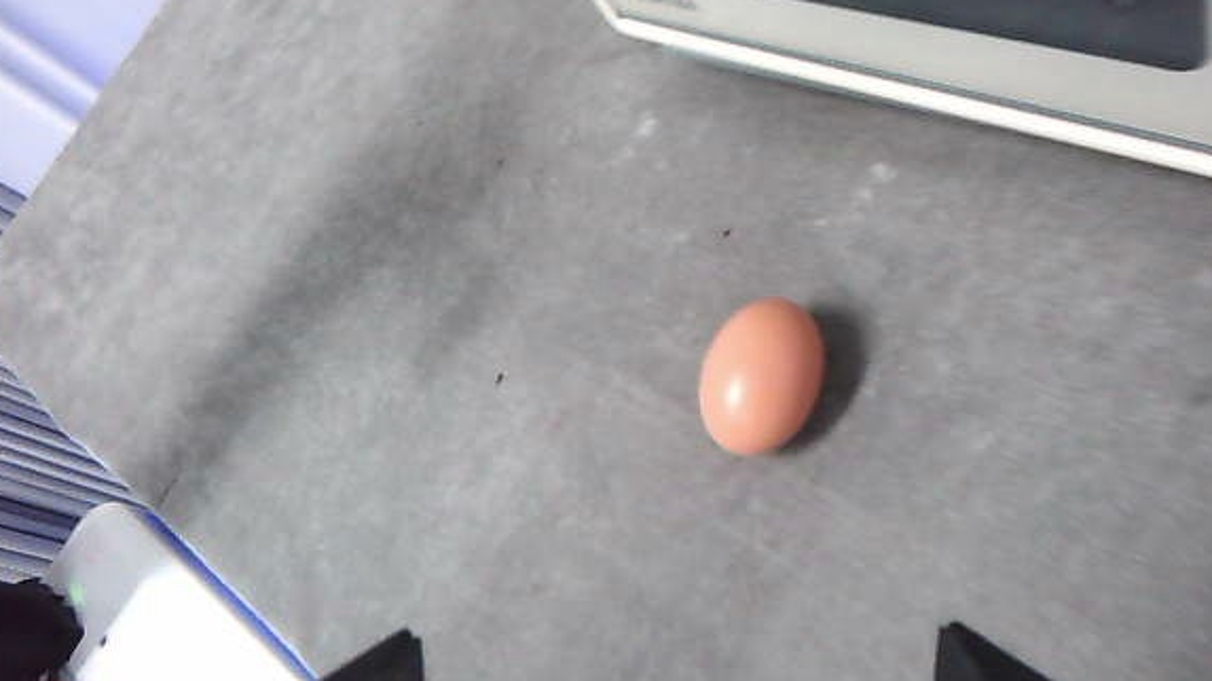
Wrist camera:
**Question:** To grasp the egg near (762, 369), what opening width is needed? In cm, please. Reply in plain English.
**Answer:** In reality, the egg near (762, 369) is 4.3 cm wide.

